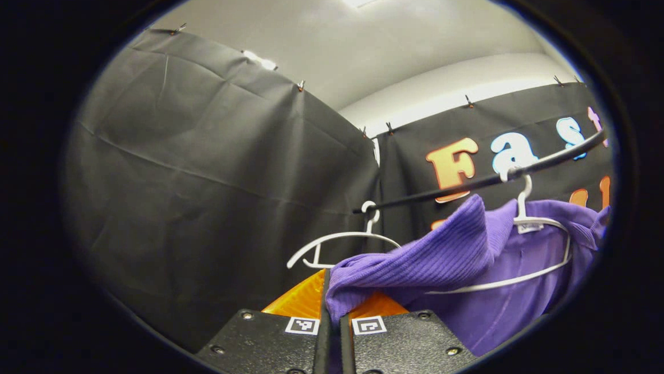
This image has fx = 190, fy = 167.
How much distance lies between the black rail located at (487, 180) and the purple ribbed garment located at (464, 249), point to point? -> 183 mm
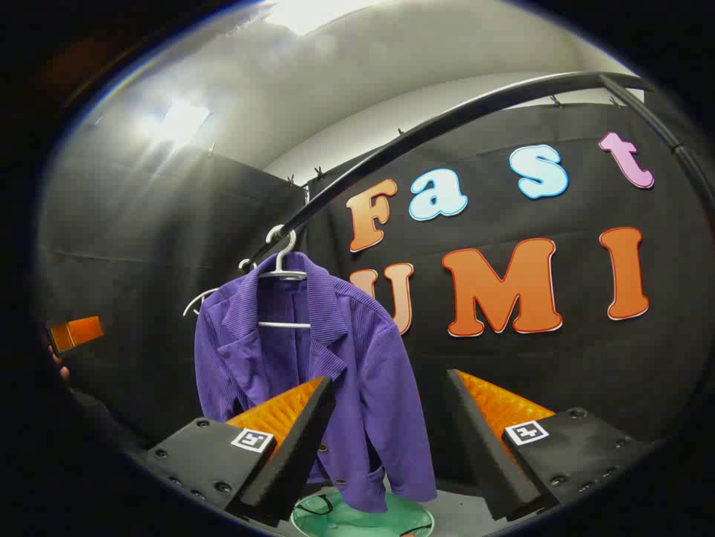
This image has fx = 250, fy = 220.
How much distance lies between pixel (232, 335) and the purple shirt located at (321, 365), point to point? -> 181 mm
